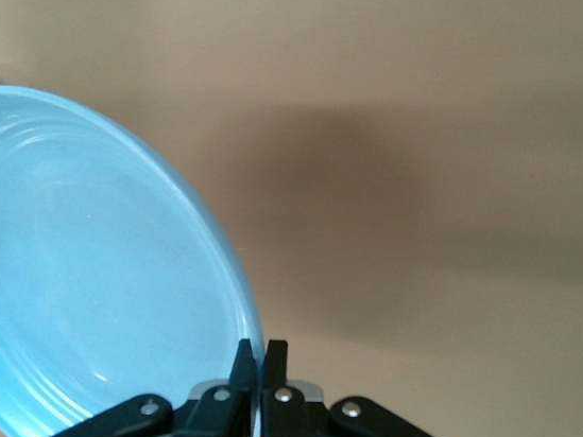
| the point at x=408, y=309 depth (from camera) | 34.6 centimeters |
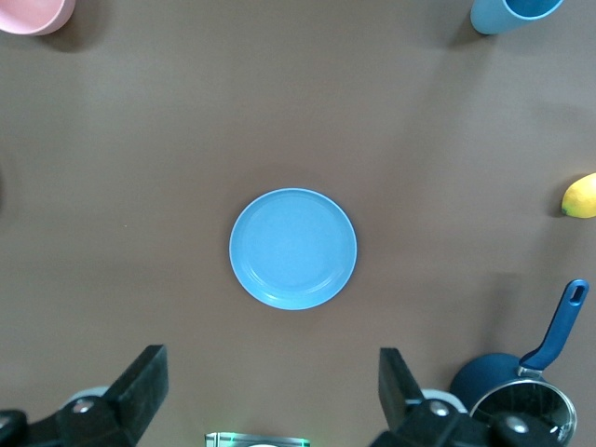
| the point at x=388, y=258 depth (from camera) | 58.7 centimeters |
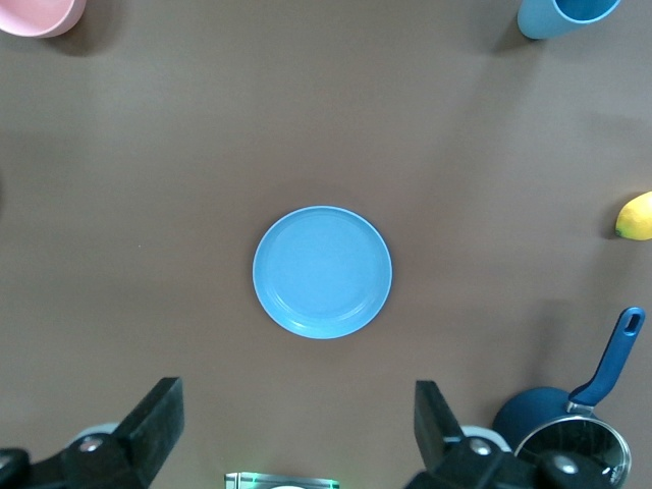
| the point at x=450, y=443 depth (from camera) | 11.1 centimeters |
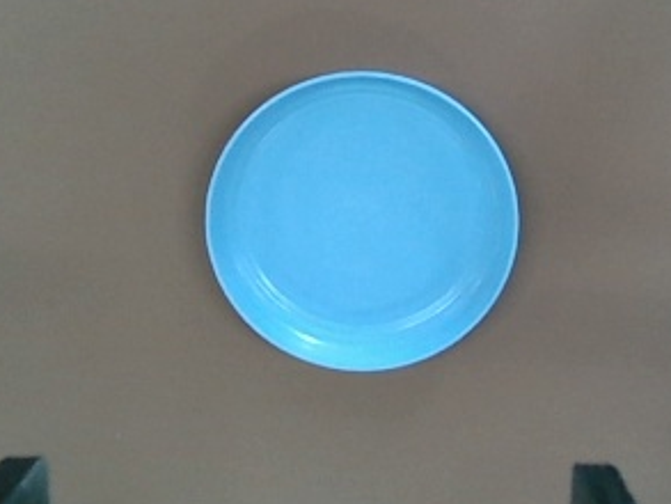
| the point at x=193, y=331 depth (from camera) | 61.9 centimeters |
